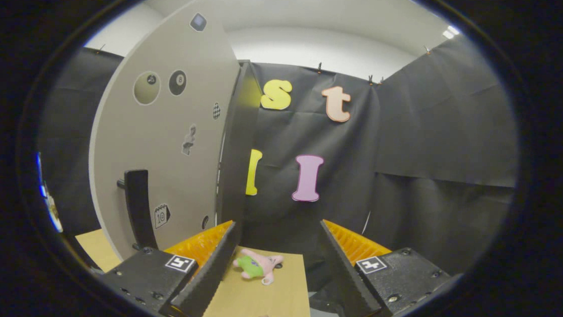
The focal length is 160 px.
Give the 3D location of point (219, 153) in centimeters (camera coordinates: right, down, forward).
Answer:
(-16.7, -1.6, 41.4)

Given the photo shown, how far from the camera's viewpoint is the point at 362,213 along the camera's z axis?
2.692 feet

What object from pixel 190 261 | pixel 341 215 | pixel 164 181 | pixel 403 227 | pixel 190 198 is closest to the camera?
pixel 190 261

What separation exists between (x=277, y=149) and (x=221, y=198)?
52.8 centimetres

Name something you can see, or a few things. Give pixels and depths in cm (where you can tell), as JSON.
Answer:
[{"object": "tall grey cabinet door", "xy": [172, 143], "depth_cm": 22.1}, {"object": "black cloth booth wall", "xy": [403, 143], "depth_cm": 57.7}, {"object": "light wooden tabletop", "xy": [262, 299]}, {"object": "white ceiling", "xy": [303, 12]}]

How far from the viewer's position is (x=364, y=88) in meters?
0.87

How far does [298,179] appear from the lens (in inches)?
35.06

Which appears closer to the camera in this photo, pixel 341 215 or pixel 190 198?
pixel 190 198

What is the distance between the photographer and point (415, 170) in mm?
477

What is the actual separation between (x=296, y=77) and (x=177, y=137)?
91.2cm

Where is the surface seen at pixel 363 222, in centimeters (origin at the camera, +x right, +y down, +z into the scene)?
(49.9, 43.9, 81.3)

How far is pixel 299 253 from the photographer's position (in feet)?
2.86

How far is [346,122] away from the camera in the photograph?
874 millimetres

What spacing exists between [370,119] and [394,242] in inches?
31.06

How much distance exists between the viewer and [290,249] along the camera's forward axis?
2.891 ft

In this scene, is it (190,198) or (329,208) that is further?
(329,208)

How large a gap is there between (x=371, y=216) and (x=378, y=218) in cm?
7.8

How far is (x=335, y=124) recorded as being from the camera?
88.7 centimetres
